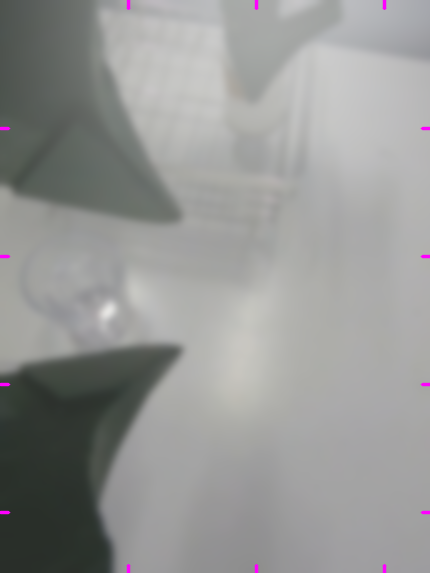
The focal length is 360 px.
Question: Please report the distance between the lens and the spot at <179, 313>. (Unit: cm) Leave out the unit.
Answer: 38

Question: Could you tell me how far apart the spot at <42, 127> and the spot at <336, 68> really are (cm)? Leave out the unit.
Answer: 66

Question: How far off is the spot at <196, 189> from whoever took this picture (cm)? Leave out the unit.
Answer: 45

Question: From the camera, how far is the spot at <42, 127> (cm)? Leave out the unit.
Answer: 7

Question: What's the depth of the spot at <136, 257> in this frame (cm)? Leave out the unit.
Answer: 40

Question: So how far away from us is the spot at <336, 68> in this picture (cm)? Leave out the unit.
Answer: 59

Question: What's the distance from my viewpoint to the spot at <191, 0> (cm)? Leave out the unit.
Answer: 63

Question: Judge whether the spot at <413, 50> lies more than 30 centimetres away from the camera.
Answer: yes

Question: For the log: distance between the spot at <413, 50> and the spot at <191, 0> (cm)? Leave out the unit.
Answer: 41

